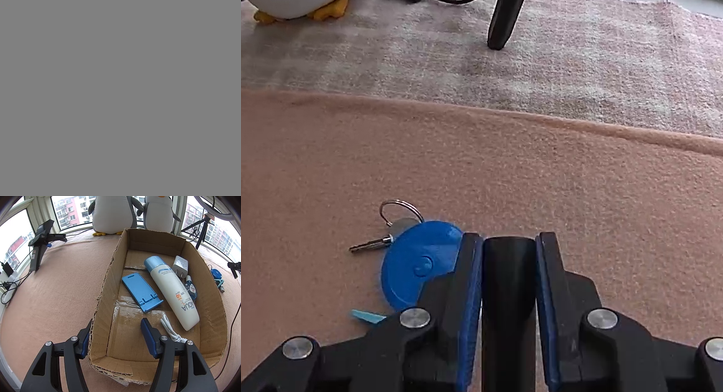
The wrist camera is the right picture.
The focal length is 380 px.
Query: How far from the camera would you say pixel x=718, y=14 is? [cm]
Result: about 27.8 centimeters
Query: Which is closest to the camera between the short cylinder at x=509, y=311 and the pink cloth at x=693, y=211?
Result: the short cylinder
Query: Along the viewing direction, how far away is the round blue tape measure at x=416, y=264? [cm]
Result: about 17.8 centimeters
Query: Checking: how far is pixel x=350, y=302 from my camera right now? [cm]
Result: about 19.0 centimeters
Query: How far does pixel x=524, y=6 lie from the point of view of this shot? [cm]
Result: about 28.5 centimeters
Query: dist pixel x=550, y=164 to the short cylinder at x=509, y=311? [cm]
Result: about 12.7 centimeters
